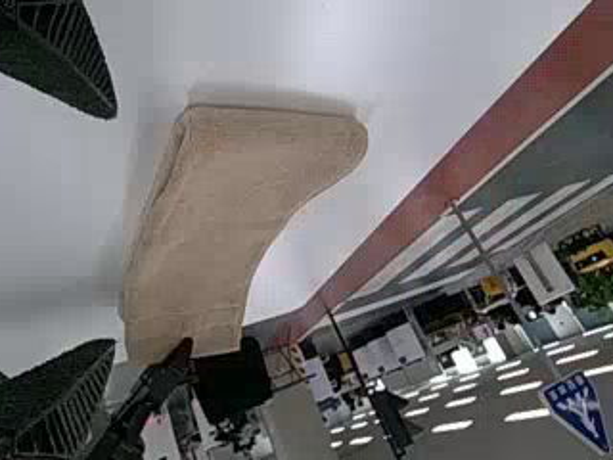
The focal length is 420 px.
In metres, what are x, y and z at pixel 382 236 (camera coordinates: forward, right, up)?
(3.767, 0.671, -0.060)

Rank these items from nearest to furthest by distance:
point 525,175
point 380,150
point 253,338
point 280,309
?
point 380,150, point 280,309, point 525,175, point 253,338

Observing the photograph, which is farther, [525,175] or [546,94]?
[525,175]

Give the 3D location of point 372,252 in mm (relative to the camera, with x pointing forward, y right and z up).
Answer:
(4119, 641, -216)

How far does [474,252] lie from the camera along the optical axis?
631.4cm

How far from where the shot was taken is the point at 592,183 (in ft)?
17.64

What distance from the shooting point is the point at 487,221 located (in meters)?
4.97

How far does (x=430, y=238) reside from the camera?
458.4 cm

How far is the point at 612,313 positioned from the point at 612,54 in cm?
1121.5

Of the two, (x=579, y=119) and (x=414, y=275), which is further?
(x=414, y=275)

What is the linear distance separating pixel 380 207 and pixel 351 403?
34.460 feet

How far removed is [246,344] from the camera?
16.968 feet

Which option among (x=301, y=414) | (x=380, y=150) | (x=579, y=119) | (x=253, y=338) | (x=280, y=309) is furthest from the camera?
(x=301, y=414)

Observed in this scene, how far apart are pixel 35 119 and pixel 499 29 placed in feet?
1.24

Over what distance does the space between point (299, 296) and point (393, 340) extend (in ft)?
29.17

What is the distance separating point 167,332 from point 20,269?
212mm

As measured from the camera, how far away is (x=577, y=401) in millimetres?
2978

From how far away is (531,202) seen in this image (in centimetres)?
491.4

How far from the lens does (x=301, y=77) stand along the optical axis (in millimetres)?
328

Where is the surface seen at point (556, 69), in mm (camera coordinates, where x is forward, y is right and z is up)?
(2289, 1343, 863)

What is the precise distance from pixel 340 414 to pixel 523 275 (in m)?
5.49

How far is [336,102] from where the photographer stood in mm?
374
